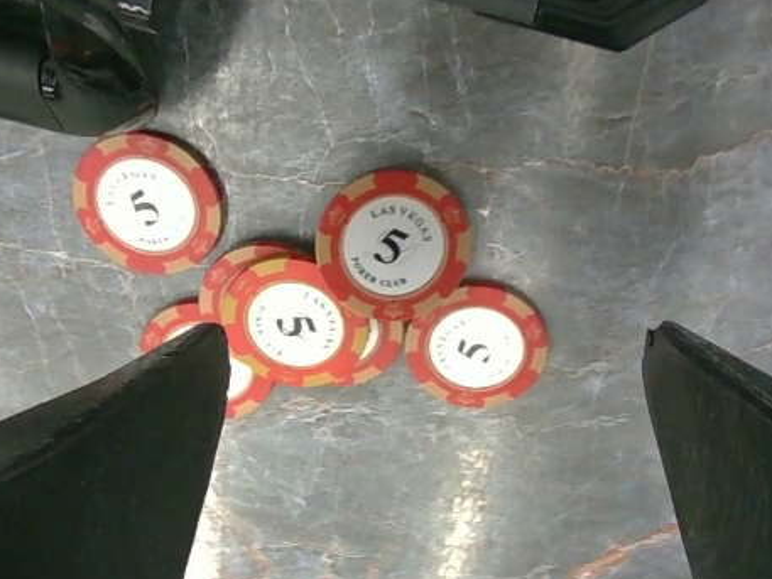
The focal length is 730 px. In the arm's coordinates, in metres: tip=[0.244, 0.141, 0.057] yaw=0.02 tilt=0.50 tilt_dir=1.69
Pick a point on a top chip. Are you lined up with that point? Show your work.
Top chip: pixel (394, 233)
Spot straight below the gripper: (445, 254)
Offset right in the image ≈ -0.013 m
Offset up in the image ≈ 0.005 m
Image right, in the arm's axes = (cos(yaw), sin(yaw)) = (cos(0.02), sin(0.02)) = (1.000, 0.020)
Image up, in the arm's axes = (-sin(yaw), cos(yaw)) = (-0.020, 1.000)
Move = offset right × image right + offset up × image up = -0.013 × (1.000, 0.020) + 0.005 × (-0.020, 1.000) = (-0.013, 0.005) m
New position = tip + move = (0.244, 0.141) + (-0.013, 0.005) = (0.231, 0.146) m
Length of the move = √((-0.013)² + 0.005²) = 0.014 m
Lined up (within 0.02 m)? 0.014 < 0.02, so yes
